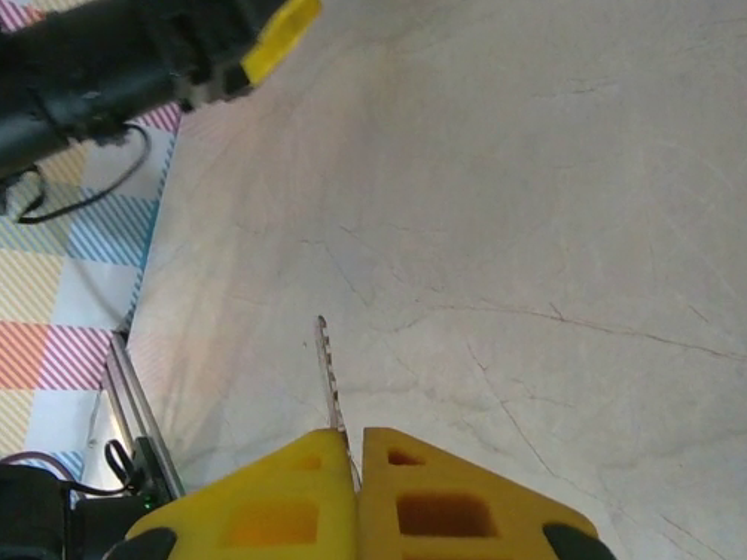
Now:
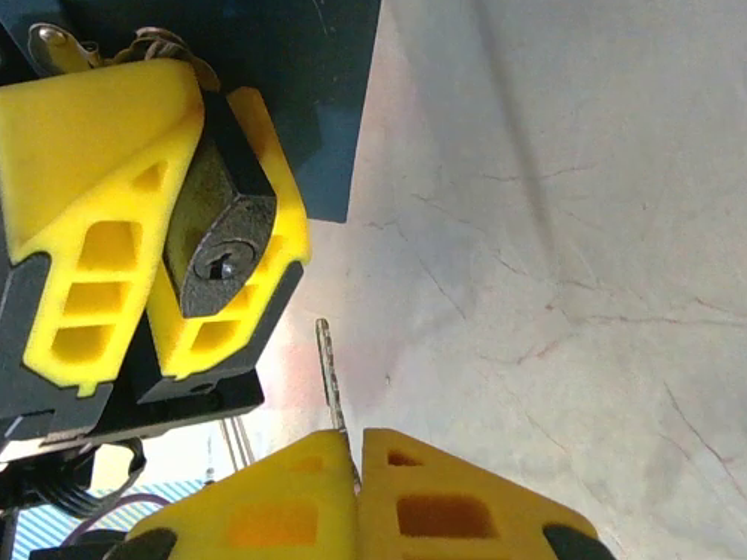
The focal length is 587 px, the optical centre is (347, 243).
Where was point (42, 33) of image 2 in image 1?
moved
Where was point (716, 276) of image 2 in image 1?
[490, 289]
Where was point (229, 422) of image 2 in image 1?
[126, 393]
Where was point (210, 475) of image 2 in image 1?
[91, 446]
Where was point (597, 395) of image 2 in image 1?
[434, 345]
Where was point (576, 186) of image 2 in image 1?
[438, 239]
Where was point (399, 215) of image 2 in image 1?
[327, 238]
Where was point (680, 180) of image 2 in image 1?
[482, 245]
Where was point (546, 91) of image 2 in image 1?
[429, 186]
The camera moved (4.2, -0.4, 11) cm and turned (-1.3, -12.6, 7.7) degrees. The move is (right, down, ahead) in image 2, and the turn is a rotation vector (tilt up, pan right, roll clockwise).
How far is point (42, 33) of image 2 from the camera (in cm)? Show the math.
In image 1: it moved, so can't triangulate
Depth by eye ≈ 10.9 cm
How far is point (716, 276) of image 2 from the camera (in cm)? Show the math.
In image 1: (490, 289)
Lens distortion: small
Without the rotation = (490, 289) rotated by (1.3, 12.6, -7.7) degrees = (641, 249)
Shift in x = 641 - 716 = -75 px
Pixels from centre = 641 - 347 = 294 px
Depth = (focal length × move right - pixels from centre × move ahead) / shift = (587 × 4.2 - 294 × 11) / (-75) = (2465.4 - 3234) / (-75) = -768.6 / (-75) = 10.2 cm
